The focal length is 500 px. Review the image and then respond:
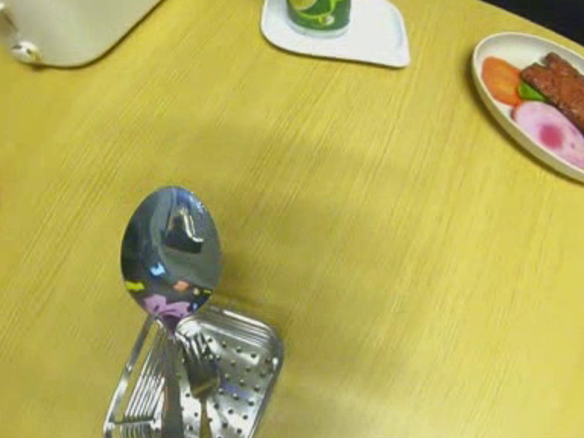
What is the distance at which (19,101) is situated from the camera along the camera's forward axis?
45.1 centimetres

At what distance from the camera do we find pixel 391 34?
0.466 meters

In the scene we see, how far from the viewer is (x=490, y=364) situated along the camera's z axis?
32.4cm

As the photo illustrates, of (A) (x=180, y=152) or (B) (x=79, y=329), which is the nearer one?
(B) (x=79, y=329)

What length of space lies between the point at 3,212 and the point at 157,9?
0.312 meters

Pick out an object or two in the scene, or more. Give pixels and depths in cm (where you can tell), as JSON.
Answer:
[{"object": "spoon", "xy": [171, 253]}, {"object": "holder", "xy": [242, 388], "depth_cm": 29.9}, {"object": "counter", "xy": [441, 304], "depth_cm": 34.4}]

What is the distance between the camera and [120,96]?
17.42 inches

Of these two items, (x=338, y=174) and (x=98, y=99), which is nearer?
(x=338, y=174)

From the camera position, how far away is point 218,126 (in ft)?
1.376

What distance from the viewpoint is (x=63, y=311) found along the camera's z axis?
34.2 cm

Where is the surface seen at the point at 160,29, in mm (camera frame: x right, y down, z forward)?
(-120, -241, 489)

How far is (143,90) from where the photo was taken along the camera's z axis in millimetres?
445

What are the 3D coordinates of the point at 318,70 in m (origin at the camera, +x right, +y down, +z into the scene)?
(0.031, -0.161, 0.451)

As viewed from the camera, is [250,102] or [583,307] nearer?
[583,307]

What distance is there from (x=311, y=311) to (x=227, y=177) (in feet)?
0.453

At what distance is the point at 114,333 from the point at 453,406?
0.249 m

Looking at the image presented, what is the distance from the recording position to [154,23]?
495 millimetres

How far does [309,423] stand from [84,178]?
0.288m
